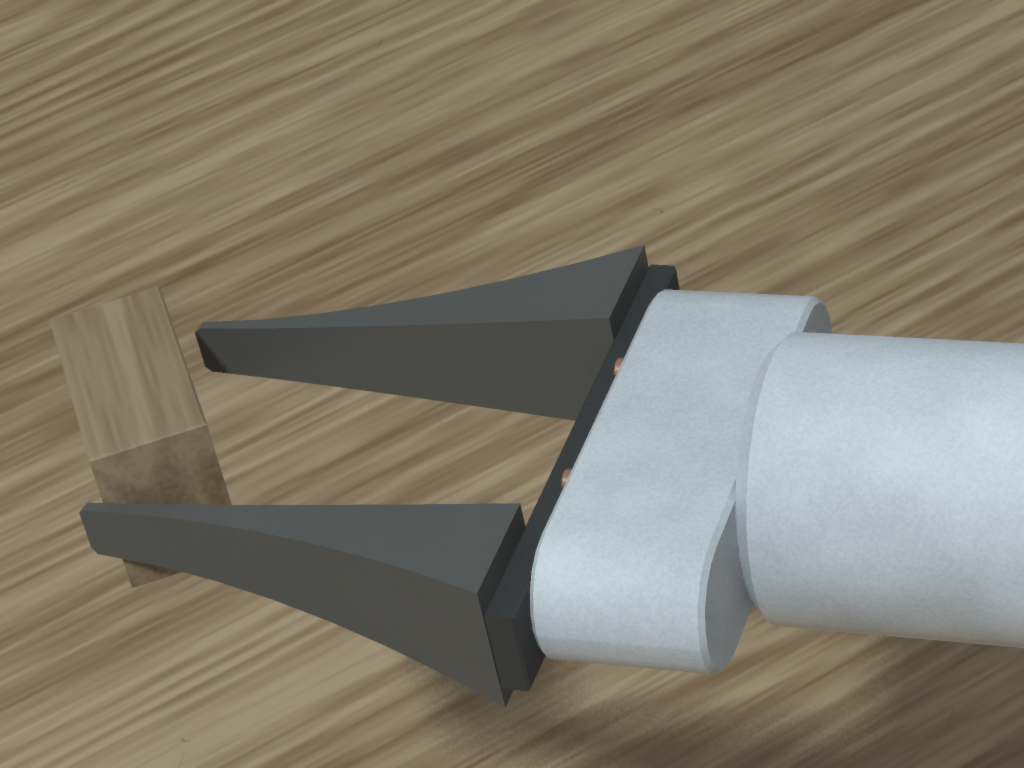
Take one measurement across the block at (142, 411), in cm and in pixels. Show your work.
Actual size ≈ 2.4 cm
Endpoints: (80, 430), (196, 395)
Size in the image = √((196 − 80)² + (430 − 395)²) = 121 px
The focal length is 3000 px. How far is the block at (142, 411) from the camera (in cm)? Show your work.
Distance = focal length × actual size ÷ size in the image = 3000 × 2.4 ÷ 121 = 59.5 cm
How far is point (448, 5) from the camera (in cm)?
99.0
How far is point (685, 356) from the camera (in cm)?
58.0
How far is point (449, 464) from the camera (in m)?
0.87
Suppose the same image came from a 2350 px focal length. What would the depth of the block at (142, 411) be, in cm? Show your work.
Distance = focal length × actual size ÷ size in the image = 2350 × 2.4 ÷ 121 = 46.6 cm
